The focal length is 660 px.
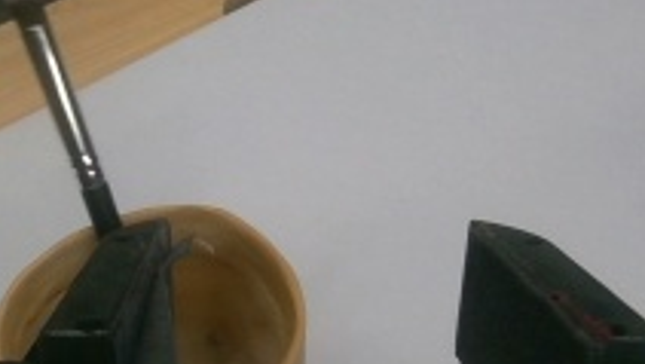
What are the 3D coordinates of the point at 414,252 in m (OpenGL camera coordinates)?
(0.037, -0.029, -0.274)

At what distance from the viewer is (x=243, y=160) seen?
11.69 inches

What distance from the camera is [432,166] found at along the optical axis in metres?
0.31

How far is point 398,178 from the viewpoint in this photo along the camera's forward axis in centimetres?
30.0

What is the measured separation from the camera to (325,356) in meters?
0.24

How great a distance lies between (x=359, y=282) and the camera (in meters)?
0.26

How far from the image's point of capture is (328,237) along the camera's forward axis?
10.78 inches

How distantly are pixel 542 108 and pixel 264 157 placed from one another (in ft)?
0.46

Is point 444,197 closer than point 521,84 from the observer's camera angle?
Yes

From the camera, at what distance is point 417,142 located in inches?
12.45

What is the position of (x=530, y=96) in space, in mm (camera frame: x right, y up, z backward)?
(102, 41, -345)

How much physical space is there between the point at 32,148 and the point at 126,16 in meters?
0.13

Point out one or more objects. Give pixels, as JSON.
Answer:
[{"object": "thin brush", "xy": [62, 90]}]

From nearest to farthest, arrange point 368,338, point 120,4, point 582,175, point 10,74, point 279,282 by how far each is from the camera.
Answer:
point 279,282
point 368,338
point 582,175
point 10,74
point 120,4

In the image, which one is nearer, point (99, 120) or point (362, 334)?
point (362, 334)

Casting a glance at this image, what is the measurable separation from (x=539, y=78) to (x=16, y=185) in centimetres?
25.9

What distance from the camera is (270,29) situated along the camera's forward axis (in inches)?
14.18

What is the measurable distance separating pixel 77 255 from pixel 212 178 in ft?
0.39
